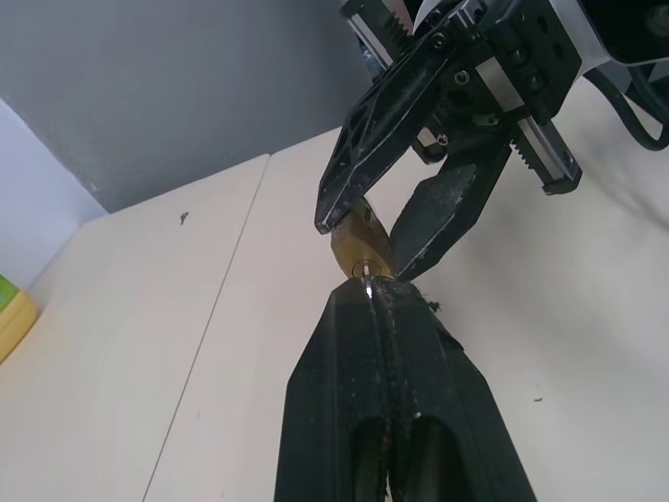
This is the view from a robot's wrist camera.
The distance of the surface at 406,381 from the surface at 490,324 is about 18.7 cm.
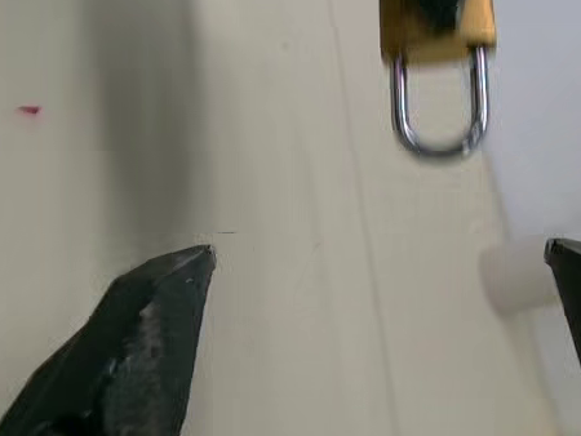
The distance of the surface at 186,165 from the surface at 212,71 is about 6.3 cm.
